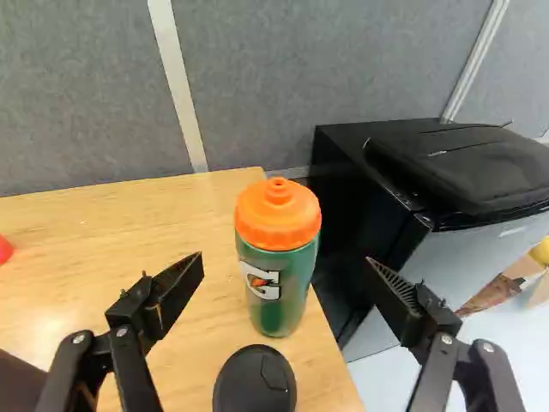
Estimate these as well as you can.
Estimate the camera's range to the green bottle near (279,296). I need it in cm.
17.6 cm
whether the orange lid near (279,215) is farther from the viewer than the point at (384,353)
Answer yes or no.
No
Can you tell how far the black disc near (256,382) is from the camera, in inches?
8.7 in
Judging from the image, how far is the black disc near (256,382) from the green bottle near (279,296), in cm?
12.3 cm
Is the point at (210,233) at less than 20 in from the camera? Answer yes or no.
Yes
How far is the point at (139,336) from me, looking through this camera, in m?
0.105 m
